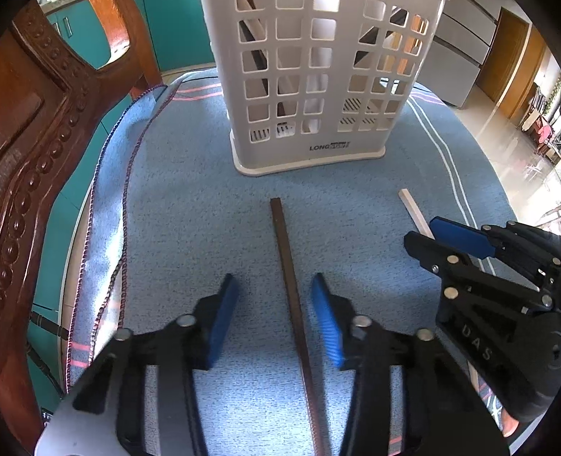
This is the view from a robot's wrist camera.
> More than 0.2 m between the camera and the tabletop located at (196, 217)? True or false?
False.
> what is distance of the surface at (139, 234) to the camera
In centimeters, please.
The depth is 13.0 cm.
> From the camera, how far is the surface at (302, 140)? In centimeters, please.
That's 14.2 cm.
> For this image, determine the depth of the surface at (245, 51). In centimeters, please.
Roughly 8.2 cm.
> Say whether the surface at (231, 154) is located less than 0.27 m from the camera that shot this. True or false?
True.
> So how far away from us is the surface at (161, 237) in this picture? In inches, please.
Around 5.2 in.
